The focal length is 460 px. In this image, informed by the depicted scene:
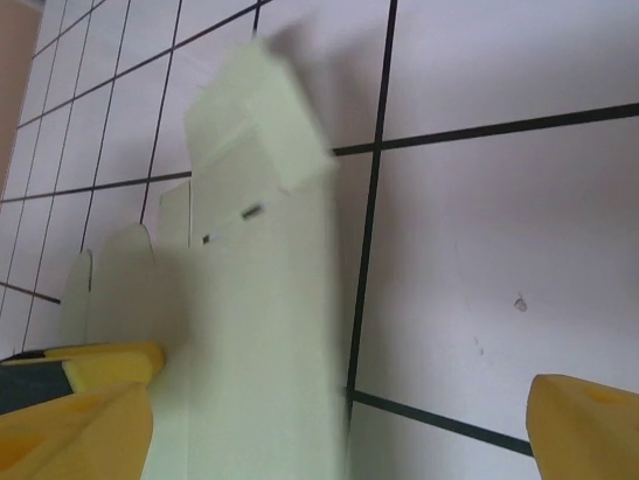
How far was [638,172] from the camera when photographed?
0.126 meters

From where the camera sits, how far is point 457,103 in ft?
0.555

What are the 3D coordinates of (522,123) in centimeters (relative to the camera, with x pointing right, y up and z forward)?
(6.8, 3.9, 15.1)

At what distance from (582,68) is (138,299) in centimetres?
28.0

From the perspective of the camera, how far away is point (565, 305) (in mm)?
133

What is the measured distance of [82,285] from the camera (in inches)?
14.84

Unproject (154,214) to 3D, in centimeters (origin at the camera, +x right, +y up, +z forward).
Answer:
(-11.1, 1.7, 31.3)

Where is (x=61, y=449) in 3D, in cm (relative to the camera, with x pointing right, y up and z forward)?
(-3.7, -3.0, 6.7)

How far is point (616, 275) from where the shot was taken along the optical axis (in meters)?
0.126

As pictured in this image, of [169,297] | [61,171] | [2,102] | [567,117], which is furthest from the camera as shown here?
[2,102]

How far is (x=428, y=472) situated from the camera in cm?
15.3

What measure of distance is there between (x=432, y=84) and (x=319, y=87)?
64mm

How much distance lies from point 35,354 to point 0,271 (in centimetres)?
38.7

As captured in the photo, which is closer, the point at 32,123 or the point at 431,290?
the point at 431,290

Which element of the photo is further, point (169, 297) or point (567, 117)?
point (169, 297)

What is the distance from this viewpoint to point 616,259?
127mm

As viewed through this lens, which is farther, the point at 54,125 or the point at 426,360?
the point at 54,125

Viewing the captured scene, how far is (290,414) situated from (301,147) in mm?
122

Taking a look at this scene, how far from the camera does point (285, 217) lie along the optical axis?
0.731ft

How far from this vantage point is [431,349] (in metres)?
0.160

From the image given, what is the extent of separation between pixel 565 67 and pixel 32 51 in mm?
772

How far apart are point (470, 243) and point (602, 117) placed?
2.16 inches

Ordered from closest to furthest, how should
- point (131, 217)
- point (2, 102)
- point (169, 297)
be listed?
point (169, 297) < point (131, 217) < point (2, 102)
